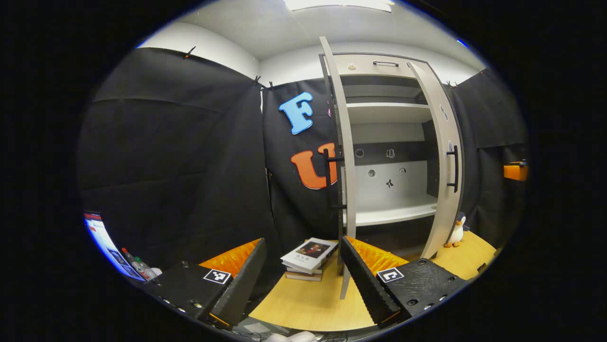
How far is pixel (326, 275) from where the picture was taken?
540 millimetres

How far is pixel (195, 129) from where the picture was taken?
530 millimetres

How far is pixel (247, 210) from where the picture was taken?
834 millimetres

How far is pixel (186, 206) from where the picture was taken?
495 millimetres

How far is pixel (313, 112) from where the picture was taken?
970 millimetres

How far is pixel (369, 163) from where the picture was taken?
680 millimetres

